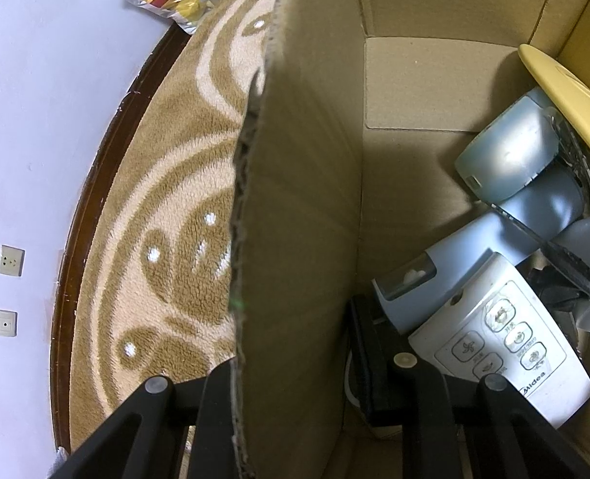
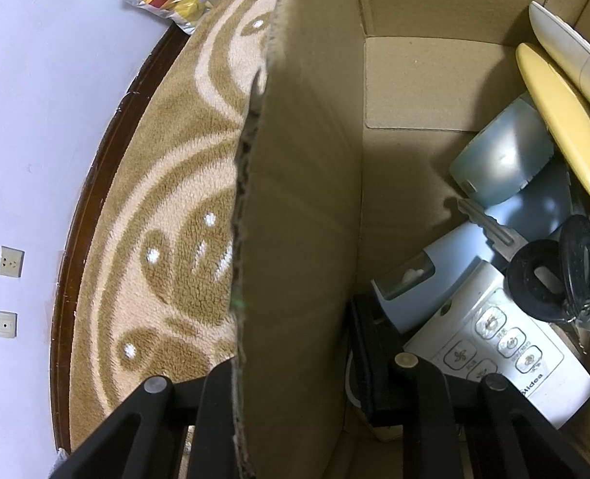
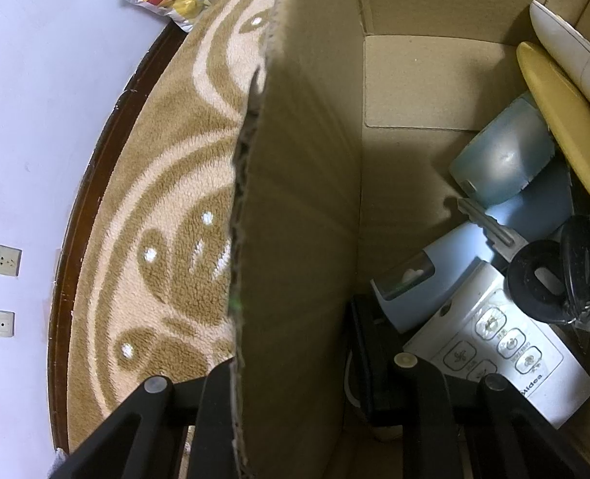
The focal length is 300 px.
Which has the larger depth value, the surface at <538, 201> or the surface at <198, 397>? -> The surface at <538, 201>.
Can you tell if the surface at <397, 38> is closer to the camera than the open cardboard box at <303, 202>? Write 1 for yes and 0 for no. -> 0
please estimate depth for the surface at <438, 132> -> 13.3 centimeters.
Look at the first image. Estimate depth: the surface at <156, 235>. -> 20.1 centimeters.
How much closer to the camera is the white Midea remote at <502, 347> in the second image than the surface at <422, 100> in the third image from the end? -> 5.5 centimeters.
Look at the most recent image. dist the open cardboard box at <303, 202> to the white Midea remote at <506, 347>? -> 9.4 centimeters.
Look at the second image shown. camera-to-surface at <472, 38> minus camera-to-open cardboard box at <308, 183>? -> 6.2 centimeters.
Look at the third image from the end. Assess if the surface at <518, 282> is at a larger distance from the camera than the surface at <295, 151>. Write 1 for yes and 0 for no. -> 1
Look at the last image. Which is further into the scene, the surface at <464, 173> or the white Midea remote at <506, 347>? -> The surface at <464, 173>.
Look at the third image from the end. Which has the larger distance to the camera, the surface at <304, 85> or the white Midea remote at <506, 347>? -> The white Midea remote at <506, 347>.
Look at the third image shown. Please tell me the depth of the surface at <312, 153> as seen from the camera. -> 7.2 centimeters.
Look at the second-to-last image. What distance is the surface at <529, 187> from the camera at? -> 9.9 centimeters.
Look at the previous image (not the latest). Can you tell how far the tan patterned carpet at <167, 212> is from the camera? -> 20.2 centimeters.
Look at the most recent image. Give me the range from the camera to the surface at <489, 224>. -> 9.9 centimeters.
